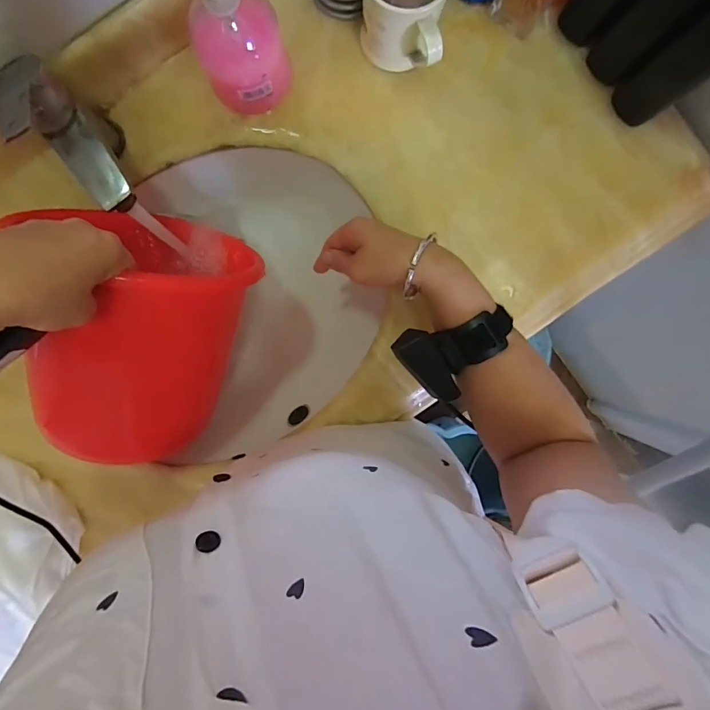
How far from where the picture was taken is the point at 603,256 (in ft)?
1.49

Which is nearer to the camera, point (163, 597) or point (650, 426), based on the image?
point (163, 597)

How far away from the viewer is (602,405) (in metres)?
1.23

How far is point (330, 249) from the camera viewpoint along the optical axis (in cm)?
40.4

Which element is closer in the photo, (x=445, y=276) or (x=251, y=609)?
(x=251, y=609)

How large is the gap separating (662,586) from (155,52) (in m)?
0.57

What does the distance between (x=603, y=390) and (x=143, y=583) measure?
124.5cm

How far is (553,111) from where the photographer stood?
43.7 cm

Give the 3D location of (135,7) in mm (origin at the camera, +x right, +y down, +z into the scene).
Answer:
(-206, -326, 353)

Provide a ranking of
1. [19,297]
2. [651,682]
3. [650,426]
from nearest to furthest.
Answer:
1. [651,682]
2. [19,297]
3. [650,426]

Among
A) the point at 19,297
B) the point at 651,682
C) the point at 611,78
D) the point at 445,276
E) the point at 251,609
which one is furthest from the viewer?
the point at 611,78

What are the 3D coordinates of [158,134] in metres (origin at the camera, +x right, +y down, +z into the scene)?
(-0.214, -0.241, 0.424)

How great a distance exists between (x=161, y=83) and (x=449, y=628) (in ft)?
1.75

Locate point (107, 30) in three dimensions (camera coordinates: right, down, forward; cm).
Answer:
(-23.3, -30.6, 35.6)

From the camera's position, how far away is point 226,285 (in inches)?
15.79

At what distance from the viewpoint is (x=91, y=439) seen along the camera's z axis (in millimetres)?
405

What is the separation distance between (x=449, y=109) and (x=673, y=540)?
0.41m

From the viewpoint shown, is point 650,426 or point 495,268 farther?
point 650,426

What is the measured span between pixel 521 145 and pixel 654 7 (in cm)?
14.3

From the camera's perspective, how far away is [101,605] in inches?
8.12

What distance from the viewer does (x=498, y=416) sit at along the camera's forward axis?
37.0 cm

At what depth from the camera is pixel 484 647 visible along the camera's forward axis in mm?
169

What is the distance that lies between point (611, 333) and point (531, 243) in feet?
2.41
